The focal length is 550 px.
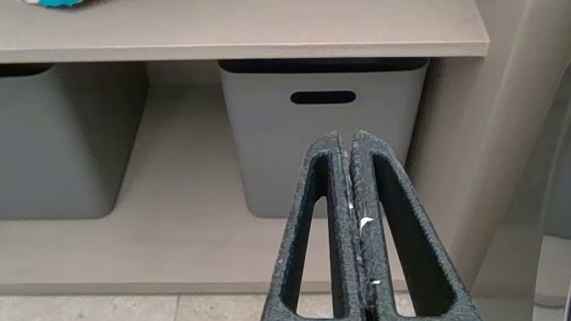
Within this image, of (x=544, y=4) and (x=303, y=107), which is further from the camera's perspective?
(x=303, y=107)

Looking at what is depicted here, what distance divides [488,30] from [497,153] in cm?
11.5

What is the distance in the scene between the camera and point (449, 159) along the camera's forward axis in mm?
627

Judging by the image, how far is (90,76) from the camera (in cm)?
78.2

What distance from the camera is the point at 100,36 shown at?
52.1cm

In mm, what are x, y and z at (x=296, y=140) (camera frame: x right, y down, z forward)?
(14, -26, 722)

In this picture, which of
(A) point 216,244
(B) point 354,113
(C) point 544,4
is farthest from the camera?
(A) point 216,244

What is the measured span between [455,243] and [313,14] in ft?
1.00

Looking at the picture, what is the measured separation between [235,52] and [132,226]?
0.46 metres

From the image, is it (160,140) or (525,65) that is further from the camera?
(160,140)

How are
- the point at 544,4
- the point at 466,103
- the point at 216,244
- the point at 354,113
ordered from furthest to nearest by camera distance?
the point at 216,244, the point at 354,113, the point at 466,103, the point at 544,4

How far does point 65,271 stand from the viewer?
32.50 inches

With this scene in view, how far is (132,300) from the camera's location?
32.68 inches

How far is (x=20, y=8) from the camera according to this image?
21.86 inches

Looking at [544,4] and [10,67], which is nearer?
[544,4]

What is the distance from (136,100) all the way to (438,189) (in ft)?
1.91

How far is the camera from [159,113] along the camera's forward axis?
3.413 ft

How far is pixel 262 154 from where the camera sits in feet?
2.45

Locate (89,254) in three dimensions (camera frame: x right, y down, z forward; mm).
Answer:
(-299, 144, 844)

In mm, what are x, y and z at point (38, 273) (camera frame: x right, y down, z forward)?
(-368, 168, 824)

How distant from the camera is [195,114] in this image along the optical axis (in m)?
1.04

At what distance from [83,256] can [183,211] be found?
165mm

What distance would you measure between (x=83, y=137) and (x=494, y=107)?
54.2 centimetres
